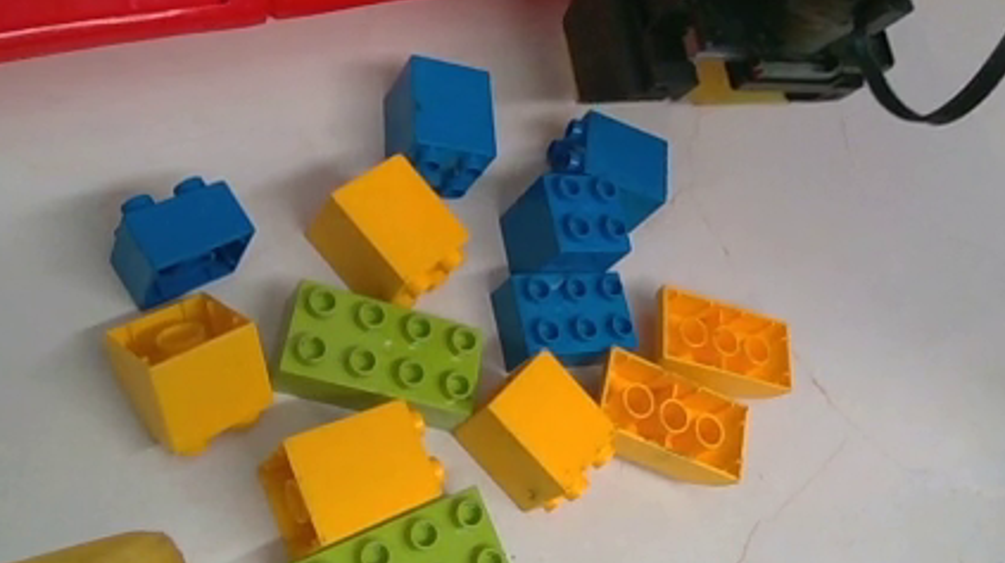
Assess: is the blue brick seen at 181,243 narrow enough for a finger spread of 0.06 m? yes
which way must the blue brick seen at 181,243 travel sideways to end up centred in the photo? right
Is the yellow lego seen at 188,362 less wide than 0.05 m? yes
